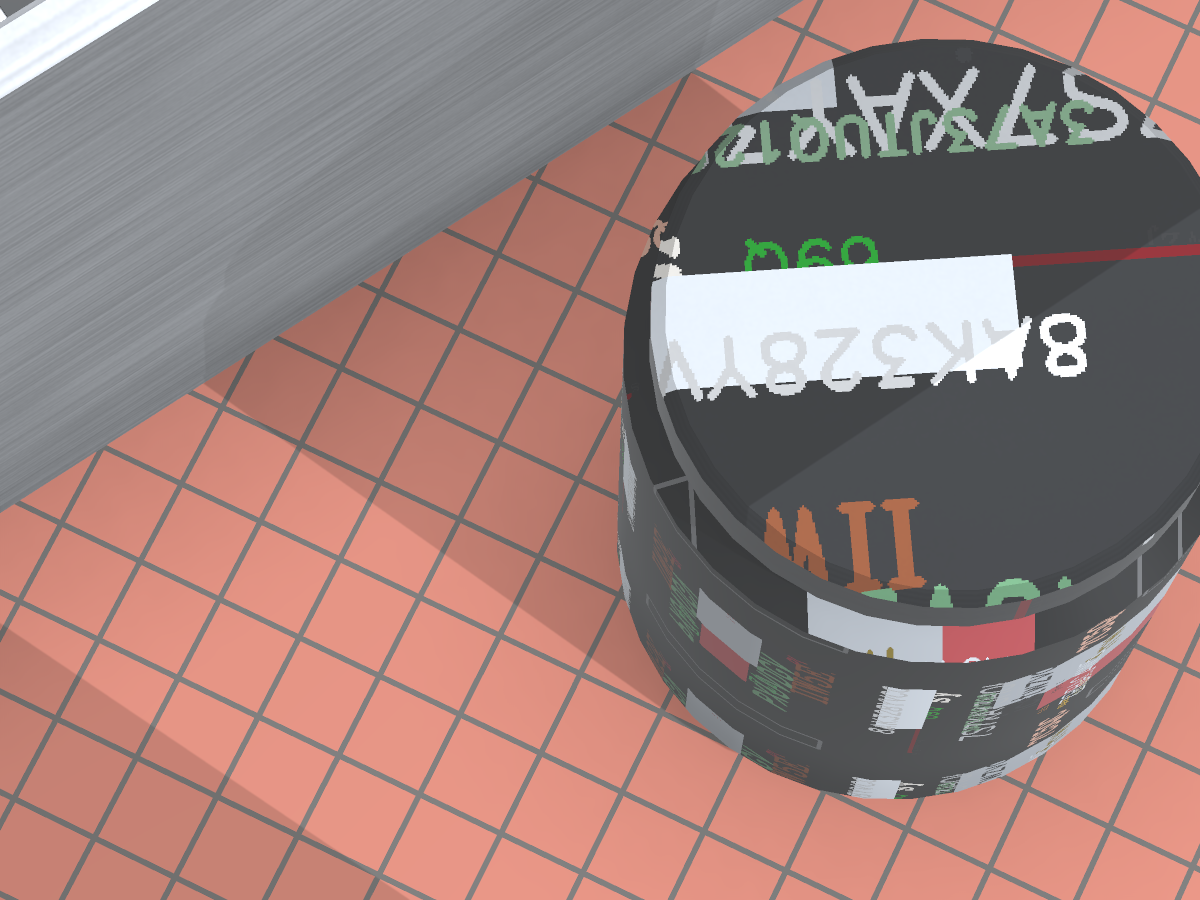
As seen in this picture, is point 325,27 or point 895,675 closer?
point 325,27

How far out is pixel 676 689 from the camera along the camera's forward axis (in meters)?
0.67

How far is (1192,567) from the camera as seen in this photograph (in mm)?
692

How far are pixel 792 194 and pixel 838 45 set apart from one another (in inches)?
5.81

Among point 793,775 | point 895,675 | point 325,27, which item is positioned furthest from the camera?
point 793,775

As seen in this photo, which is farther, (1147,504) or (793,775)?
(793,775)

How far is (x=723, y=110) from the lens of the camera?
71.3cm

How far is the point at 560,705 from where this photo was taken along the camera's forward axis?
2.247 ft

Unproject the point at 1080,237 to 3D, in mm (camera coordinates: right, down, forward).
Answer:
(67, -29, 572)

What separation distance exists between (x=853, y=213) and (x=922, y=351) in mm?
22

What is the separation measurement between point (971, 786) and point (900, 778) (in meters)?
0.02

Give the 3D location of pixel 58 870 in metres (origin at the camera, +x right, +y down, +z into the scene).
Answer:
(-0.089, 0.069, 0.677)

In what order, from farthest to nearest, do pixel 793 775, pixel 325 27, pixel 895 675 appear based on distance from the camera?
1. pixel 793 775
2. pixel 895 675
3. pixel 325 27

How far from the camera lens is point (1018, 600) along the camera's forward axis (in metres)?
0.56

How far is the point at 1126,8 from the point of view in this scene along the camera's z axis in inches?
28.29

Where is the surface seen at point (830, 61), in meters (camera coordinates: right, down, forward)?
(0.032, -0.055, 0.581)

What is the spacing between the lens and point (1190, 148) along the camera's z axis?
2.335ft

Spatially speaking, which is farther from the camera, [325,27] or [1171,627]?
[1171,627]

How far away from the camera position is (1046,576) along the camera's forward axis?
1.835 feet

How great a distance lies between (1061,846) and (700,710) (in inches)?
2.54

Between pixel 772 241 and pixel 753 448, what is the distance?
30mm

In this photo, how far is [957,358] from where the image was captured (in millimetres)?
568

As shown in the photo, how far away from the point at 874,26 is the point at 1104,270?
156mm
